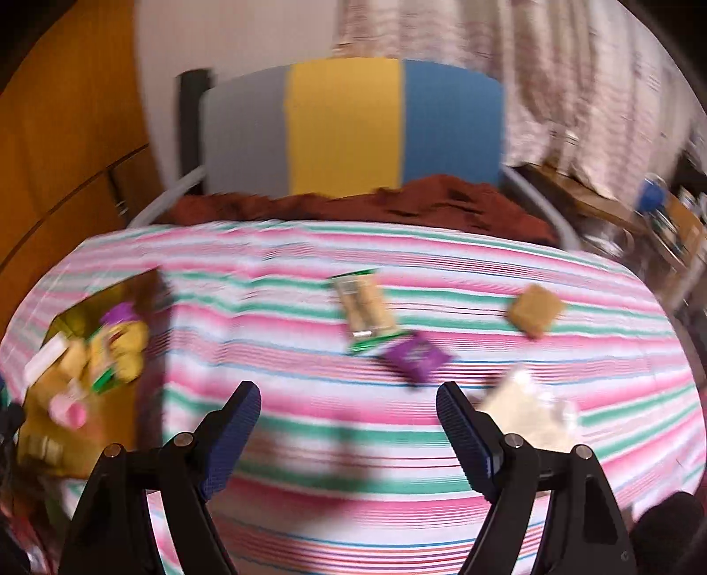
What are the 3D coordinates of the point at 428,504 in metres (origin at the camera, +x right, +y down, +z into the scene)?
(0.065, 0.156, 0.169)

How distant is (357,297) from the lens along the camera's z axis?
0.980 feet

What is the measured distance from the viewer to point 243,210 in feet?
1.713

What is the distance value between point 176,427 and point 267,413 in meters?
0.102

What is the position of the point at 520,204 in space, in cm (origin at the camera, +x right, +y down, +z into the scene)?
(53.7, -32.4, 67.5)

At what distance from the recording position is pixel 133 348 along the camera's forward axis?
230 mm

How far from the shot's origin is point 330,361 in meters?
0.267

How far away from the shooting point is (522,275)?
358 mm

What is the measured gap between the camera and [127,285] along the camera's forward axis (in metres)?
0.299

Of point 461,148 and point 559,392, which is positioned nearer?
point 559,392

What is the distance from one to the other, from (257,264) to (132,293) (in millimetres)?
204

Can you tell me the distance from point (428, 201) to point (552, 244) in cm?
32.9

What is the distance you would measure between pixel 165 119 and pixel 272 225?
1.242 meters

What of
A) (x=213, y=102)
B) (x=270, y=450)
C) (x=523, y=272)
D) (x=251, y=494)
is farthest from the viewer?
(x=213, y=102)

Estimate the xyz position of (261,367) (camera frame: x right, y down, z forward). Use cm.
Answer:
(-8.6, 5.9, 26.0)

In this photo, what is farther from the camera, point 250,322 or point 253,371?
point 250,322

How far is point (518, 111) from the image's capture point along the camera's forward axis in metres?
0.719

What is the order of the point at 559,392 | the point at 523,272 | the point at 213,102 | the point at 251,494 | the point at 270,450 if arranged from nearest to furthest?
the point at 251,494 → the point at 270,450 → the point at 559,392 → the point at 523,272 → the point at 213,102

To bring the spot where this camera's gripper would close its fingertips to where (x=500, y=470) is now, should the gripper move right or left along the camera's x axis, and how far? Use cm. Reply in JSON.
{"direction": "right", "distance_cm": 4.4}

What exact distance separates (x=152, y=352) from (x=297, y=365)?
0.156m

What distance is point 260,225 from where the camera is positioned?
444 millimetres

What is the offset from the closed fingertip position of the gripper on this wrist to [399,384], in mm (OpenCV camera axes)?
(48, 35, 120)

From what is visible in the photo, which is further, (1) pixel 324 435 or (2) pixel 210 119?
(2) pixel 210 119

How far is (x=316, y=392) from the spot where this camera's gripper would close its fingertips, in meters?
0.125

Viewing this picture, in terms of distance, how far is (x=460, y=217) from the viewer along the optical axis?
0.542 meters

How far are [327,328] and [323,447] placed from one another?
13.0cm

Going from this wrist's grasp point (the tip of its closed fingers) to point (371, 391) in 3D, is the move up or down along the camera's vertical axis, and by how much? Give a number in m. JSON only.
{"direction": "down", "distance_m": 0.040}
